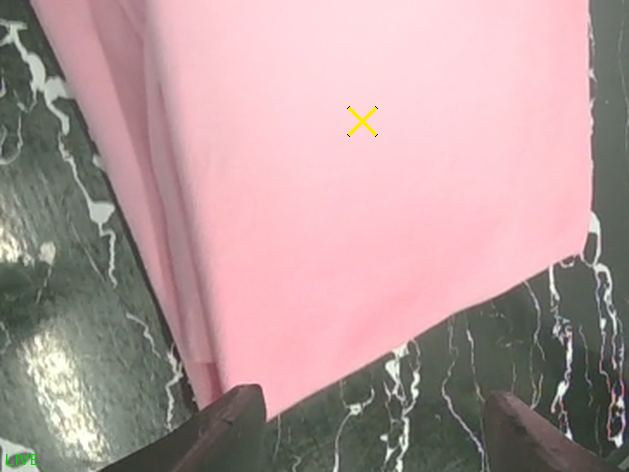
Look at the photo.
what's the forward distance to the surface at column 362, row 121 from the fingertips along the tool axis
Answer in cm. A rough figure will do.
approx. 14 cm
